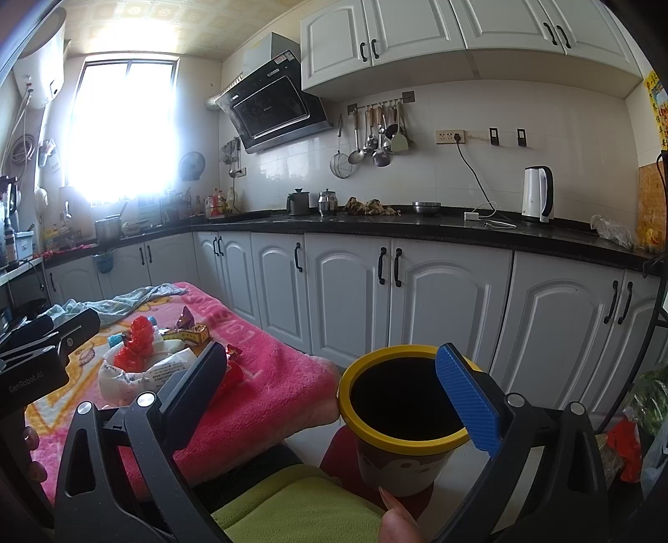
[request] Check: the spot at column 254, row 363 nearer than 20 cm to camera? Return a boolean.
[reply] False
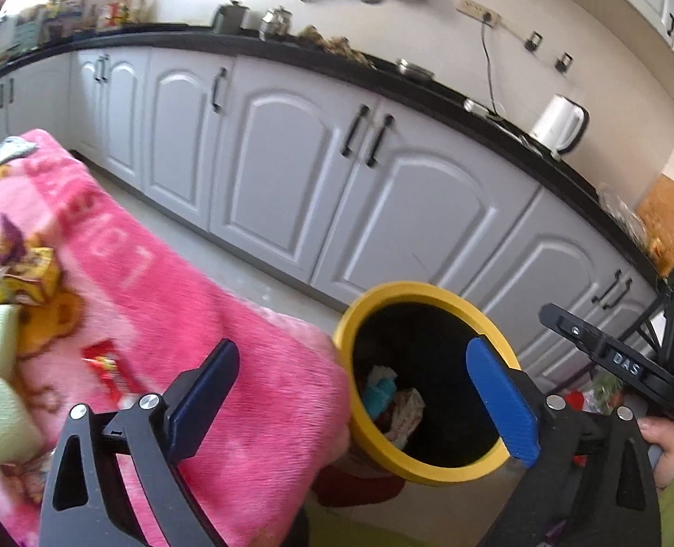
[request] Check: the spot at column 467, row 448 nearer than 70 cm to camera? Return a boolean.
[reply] True
